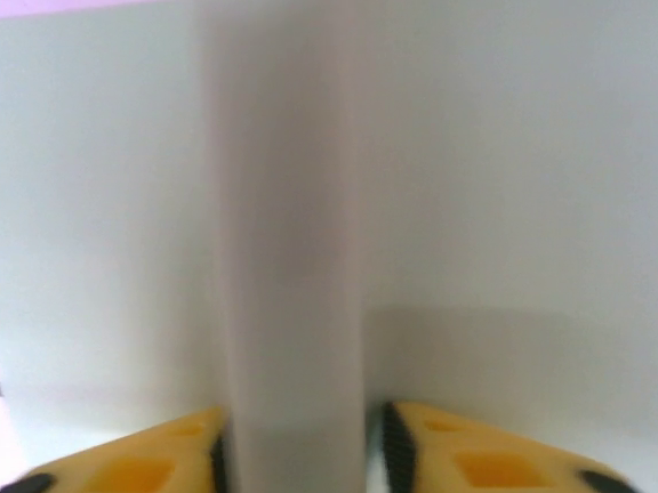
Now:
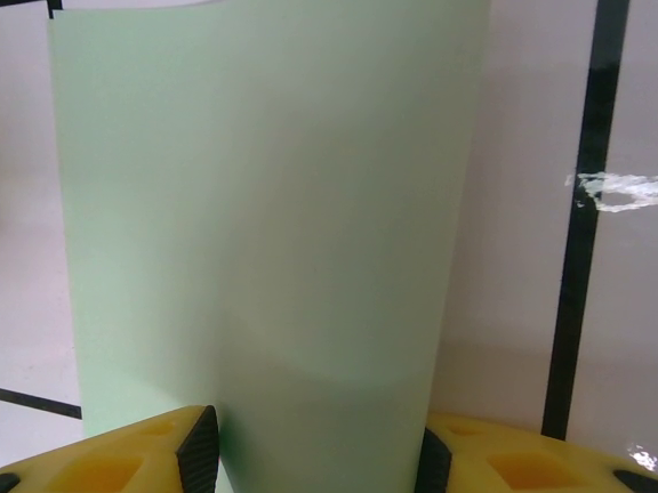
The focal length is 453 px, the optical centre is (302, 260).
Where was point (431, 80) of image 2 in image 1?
out of view
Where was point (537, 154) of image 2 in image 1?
out of view
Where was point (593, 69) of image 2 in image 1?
out of view
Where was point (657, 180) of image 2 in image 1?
out of view
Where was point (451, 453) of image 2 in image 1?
on the gripper
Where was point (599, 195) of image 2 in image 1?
out of view
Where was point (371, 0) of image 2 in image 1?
out of view
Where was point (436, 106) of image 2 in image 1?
out of view
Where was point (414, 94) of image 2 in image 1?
out of view
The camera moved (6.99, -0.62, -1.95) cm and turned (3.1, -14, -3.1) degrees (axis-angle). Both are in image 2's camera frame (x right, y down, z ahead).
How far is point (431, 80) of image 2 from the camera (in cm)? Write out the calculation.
Same point in image 1: out of view, so can't triangulate
Depth ≈ 6.3 cm
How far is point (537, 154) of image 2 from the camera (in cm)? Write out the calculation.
Same point in image 1: out of view, so can't triangulate
Depth ≈ 6.4 cm
